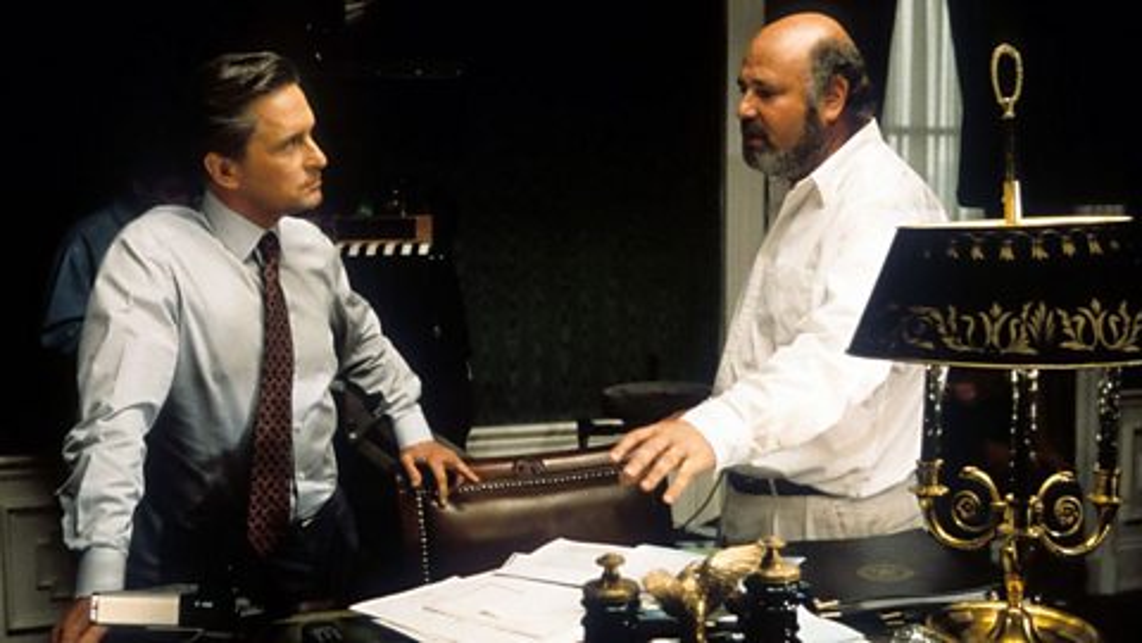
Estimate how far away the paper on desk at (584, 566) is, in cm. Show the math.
Edges: (498, 573), (703, 555)
Actual size: about 24.0 cm
Apparent size = sqrt((703 - 498)^2 + (573 - 555)^2) = 206 px
Focal length: about 1220 px
Depth = focal length * actual size / apparent size = 1220 * 24.0 / 206 = 142.1 cm
